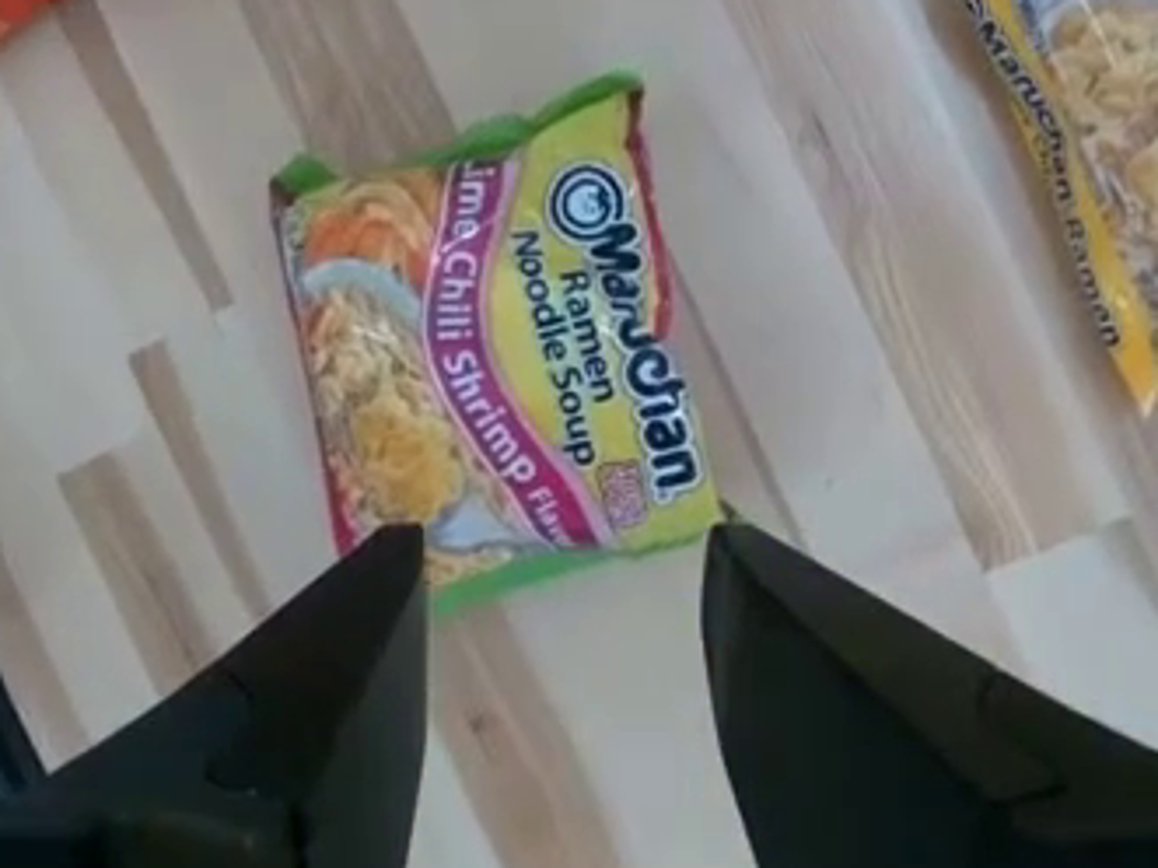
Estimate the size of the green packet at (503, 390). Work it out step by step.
Physical span ≈ 13.1 cm
Endpoints: (456, 143), (539, 580)
Apparent span = √((539 - 456)² + (580 - 143)²) = 445 px
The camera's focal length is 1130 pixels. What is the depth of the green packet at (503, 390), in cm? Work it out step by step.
Distance = focal length · physical span / apparent span = 1130 · 13.1 / 445 = 33.3 cm
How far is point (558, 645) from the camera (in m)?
0.36
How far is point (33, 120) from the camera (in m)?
0.38
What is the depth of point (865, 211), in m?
0.33
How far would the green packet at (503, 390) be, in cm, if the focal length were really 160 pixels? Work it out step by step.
Distance = focal length · physical span / apparent span = 160 · 13.1 / 445 = 4.7 cm
